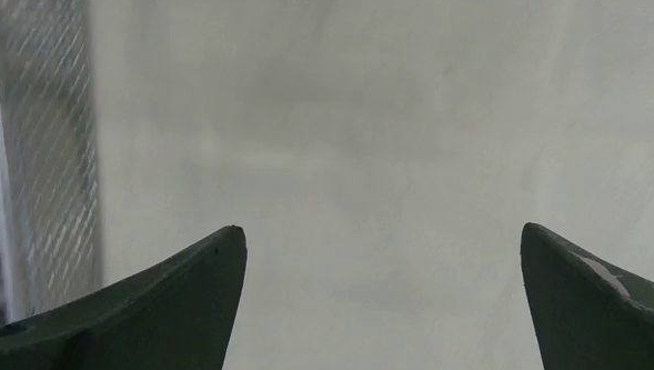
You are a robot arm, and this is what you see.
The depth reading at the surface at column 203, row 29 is 9 in.
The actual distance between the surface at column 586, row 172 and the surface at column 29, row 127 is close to 10 in.
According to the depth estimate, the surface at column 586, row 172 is 9 in from the camera.
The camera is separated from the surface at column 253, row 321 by 11 in.
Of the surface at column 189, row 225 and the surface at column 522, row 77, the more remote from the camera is the surface at column 189, row 225.
